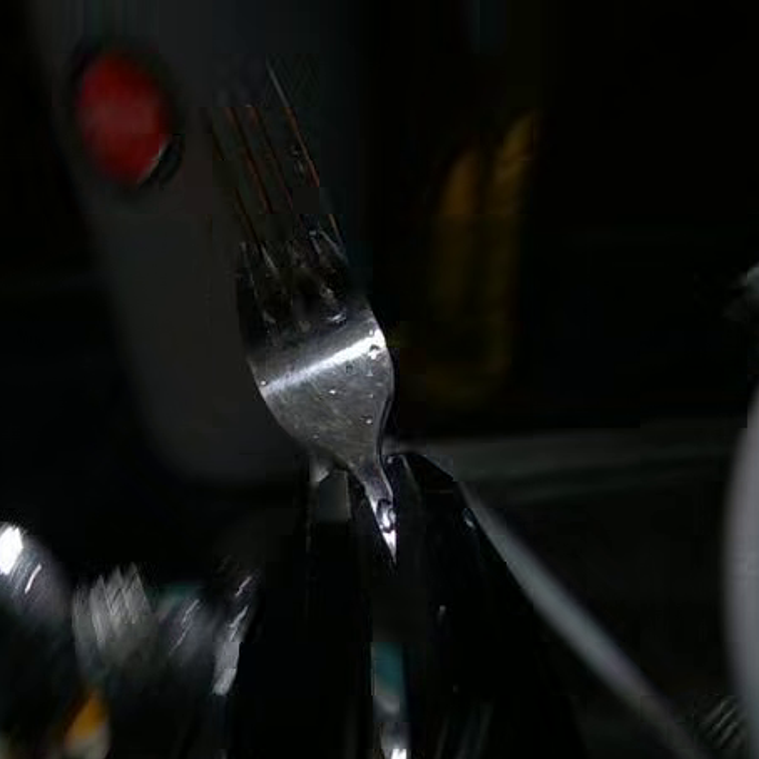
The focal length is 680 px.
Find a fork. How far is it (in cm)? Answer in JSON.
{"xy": [316, 351], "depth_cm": 11.0}
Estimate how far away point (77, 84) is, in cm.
22.1
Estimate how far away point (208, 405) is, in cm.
28.5
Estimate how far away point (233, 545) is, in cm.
24.5
